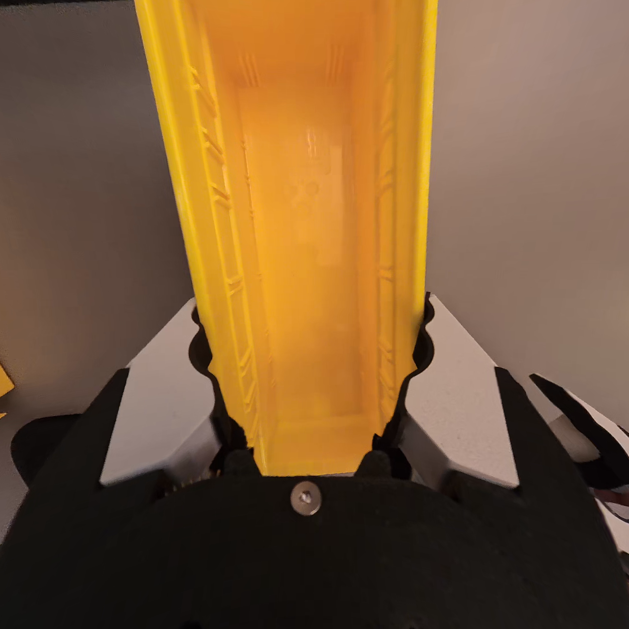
<question>From where the camera stands, is the top bin at (306, 238) or point (152, 325) closer?</question>
<answer>The top bin at (306, 238).</answer>
<question>For this image, determine the depth of point (4, 317).</question>
<answer>27.7 centimeters.</answer>
<question>How far away does point (419, 129) sit from the point where this was shot?</question>
<answer>10.3 centimeters.</answer>
<question>How much extra distance from the camera does point (314, 21) have compared with point (514, 441)?</question>
<answer>7.5 centimeters.</answer>
